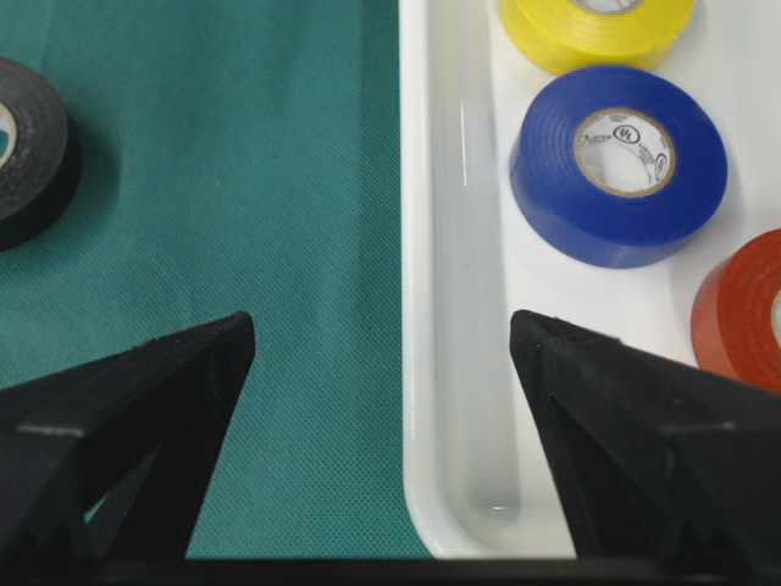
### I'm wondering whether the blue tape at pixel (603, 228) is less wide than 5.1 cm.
nope

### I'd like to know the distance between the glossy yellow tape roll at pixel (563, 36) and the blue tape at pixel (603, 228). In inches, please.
3.2 in

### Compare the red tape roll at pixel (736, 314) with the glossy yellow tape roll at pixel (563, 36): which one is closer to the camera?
the red tape roll

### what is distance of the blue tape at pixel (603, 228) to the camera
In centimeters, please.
26.7 cm

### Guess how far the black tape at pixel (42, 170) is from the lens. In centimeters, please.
26.1 cm

